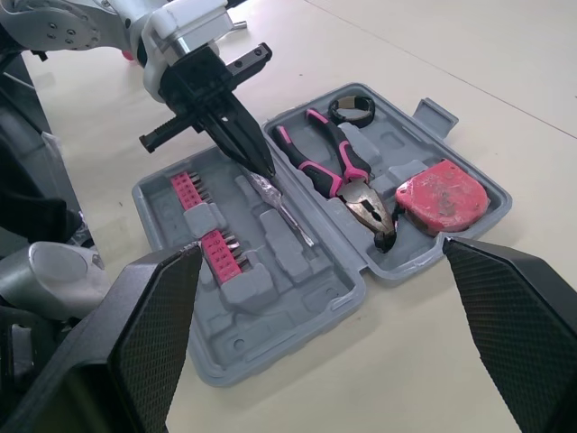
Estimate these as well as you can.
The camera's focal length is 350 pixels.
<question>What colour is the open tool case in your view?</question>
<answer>Grey.</answer>
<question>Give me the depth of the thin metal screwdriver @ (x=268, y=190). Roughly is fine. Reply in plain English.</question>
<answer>Seen from the camera, the thin metal screwdriver @ (x=268, y=190) lies at a depth of 30 centimetres.</answer>
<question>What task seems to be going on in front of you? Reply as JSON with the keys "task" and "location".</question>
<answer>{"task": "a robot gripper is picking up or placing a tool in an open toolbox", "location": "light-coloured tabletop"}</answer>
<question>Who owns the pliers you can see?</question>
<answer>I can't tell who owns the pliers from the photo.</answer>
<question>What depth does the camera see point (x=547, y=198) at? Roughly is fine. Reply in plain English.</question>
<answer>The photo places point (x=547, y=198) at a depth of 27 centimetres.</answer>
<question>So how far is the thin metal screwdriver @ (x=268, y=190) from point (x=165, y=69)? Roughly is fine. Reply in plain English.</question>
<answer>The distance separating the thin metal screwdriver @ (x=268, y=190) and point (x=165, y=69) is roughly 12 centimetres.</answer>
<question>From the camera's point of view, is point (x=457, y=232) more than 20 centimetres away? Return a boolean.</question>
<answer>true</answer>
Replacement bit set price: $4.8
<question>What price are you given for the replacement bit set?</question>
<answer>$4.8</answer>
